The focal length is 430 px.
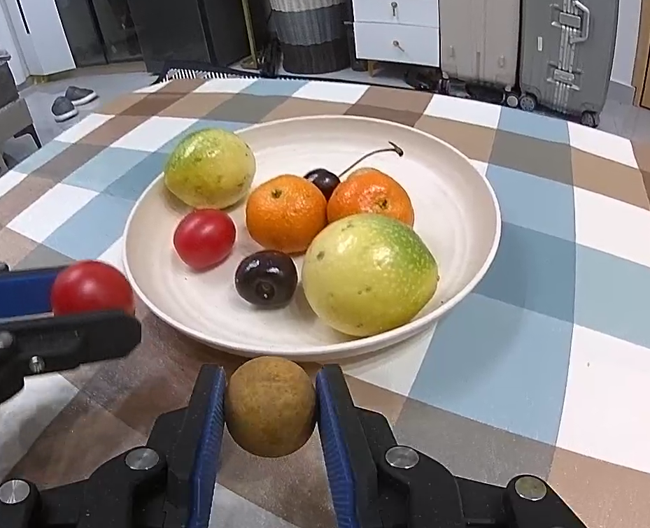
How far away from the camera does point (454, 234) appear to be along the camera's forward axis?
224mm

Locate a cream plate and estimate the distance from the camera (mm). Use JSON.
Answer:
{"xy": [459, 210], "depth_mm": 234}

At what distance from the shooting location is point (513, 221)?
0.788 ft

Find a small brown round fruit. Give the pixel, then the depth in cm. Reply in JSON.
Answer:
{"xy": [270, 405], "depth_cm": 10.5}

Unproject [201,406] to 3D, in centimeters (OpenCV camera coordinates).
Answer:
(-2.8, 3.4, 9.4)

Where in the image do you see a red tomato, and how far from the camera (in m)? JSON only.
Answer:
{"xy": [93, 288], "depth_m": 0.132}

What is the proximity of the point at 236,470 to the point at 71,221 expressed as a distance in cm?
22.9

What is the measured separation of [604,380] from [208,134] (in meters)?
0.241

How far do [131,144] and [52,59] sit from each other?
322.6cm

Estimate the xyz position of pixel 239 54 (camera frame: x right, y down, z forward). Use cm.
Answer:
(-41.2, -108.4, 200.1)

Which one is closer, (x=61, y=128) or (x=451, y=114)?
(x=451, y=114)

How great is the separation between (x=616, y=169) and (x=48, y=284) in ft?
1.246

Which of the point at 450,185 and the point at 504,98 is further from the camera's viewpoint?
the point at 504,98

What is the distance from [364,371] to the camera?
0.174 m

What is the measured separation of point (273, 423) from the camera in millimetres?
105

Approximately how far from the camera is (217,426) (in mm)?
96

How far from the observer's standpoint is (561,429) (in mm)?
145

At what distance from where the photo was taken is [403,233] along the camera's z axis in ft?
0.526

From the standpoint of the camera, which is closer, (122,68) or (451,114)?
(451,114)

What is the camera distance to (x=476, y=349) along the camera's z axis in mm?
178
